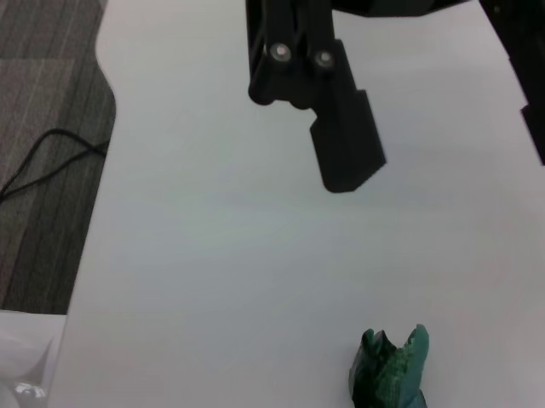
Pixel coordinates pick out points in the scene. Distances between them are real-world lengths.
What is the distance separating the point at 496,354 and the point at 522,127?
12.5 centimetres

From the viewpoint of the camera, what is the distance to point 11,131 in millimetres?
1321

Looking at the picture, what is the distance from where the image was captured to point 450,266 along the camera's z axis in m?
0.25

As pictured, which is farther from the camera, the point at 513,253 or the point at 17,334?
the point at 17,334

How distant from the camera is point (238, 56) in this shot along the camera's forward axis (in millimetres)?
313

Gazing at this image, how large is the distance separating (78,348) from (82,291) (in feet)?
0.09

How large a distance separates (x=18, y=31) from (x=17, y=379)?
1.15 meters

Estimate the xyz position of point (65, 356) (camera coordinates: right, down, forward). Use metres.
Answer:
(-0.096, 0.068, 0.235)

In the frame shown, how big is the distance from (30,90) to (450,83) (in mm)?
1337

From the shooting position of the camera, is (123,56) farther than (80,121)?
No

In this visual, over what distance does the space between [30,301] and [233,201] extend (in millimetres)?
1007

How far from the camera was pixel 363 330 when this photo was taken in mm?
233

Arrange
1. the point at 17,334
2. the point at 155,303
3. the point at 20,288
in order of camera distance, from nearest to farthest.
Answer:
the point at 155,303, the point at 17,334, the point at 20,288

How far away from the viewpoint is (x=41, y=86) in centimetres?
138.2

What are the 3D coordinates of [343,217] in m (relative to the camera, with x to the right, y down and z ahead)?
(0.033, 0.006, 0.260)

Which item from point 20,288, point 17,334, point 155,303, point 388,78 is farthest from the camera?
point 20,288

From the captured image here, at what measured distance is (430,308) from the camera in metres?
0.24

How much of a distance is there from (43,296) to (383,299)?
1.05m

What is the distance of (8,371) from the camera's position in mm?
674

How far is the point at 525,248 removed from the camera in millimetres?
248

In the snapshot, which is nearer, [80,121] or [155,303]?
[155,303]

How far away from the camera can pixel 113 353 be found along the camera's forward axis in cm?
23.5

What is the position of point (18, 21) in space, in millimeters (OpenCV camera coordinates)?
(-747, -529, 1494)
